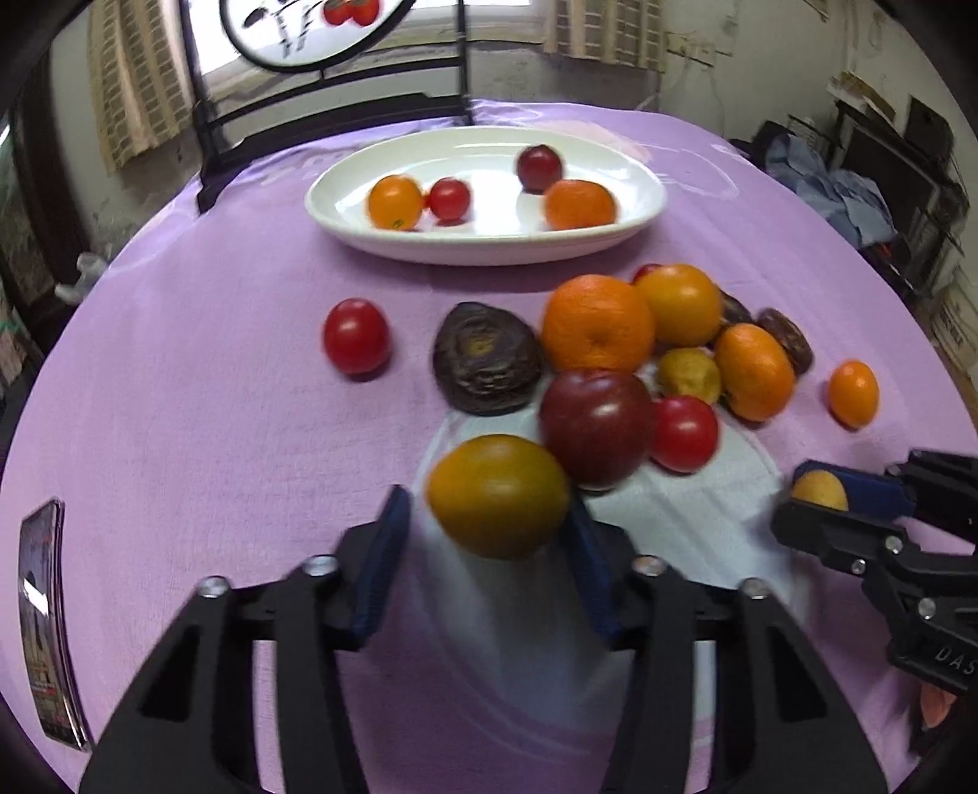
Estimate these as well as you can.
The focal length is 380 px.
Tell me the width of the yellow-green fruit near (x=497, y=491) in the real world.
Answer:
About 0.037 metres.
